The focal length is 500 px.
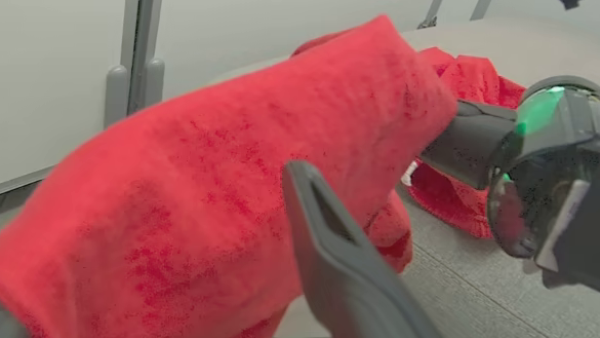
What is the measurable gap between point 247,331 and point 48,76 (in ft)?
2.213

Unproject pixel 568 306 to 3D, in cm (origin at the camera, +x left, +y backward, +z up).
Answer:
(-19.4, -40.9, -10.0)

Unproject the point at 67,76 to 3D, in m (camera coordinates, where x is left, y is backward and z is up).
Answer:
(0.349, -0.705, 0.139)

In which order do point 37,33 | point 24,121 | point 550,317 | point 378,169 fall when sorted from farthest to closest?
1. point 24,121
2. point 37,33
3. point 550,317
4. point 378,169

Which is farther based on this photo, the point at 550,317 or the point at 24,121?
the point at 24,121

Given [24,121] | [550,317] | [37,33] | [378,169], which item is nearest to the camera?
[378,169]

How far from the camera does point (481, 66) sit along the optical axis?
54.3cm

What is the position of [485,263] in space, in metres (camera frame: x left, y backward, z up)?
(-0.143, -0.427, -0.073)

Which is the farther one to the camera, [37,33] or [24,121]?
[24,121]

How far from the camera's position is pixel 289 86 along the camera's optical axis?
132mm

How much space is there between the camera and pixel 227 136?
119mm

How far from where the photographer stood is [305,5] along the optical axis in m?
1.078

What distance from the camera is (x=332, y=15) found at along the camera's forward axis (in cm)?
118.1

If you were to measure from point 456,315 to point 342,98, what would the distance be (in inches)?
12.65

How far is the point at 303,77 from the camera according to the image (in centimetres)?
13.6

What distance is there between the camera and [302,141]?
0.428 feet

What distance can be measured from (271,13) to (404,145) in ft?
2.942

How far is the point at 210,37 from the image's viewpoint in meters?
0.909

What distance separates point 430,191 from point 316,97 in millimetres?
336

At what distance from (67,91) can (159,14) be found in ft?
0.649

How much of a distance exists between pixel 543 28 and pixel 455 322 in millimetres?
909

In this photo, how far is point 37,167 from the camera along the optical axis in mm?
748
